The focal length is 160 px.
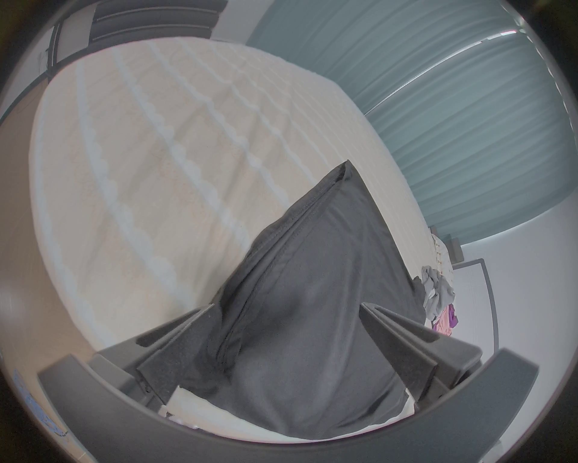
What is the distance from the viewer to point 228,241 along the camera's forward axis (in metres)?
0.14

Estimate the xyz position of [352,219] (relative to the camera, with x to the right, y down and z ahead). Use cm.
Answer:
(11.4, -2.2, 26.5)

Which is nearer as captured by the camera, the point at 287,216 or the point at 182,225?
the point at 182,225

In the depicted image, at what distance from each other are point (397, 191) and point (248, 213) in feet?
2.39

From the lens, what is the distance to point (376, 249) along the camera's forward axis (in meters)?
0.29

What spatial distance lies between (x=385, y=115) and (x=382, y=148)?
626 mm

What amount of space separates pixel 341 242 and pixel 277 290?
0.414ft

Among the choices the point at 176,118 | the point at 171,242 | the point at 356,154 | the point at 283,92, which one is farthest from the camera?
the point at 356,154

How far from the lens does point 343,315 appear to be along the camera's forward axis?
0.19 m

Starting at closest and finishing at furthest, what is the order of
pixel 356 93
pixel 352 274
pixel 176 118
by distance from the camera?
1. pixel 176 118
2. pixel 352 274
3. pixel 356 93

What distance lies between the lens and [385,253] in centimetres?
31.2

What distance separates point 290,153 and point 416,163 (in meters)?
1.54

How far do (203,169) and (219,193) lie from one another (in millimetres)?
32

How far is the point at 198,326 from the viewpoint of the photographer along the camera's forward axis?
69 millimetres

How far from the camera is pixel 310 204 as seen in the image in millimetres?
215

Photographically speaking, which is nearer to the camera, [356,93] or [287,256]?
[287,256]

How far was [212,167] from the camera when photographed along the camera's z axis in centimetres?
14.7

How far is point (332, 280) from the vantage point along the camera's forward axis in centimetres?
19.5

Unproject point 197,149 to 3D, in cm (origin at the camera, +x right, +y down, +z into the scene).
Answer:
(-9.8, -8.7, 14.1)

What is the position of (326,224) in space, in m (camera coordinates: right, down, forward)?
(0.055, -0.010, 0.223)

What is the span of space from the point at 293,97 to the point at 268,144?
236mm

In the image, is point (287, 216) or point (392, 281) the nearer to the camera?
point (287, 216)

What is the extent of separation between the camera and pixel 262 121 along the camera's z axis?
21.4 cm
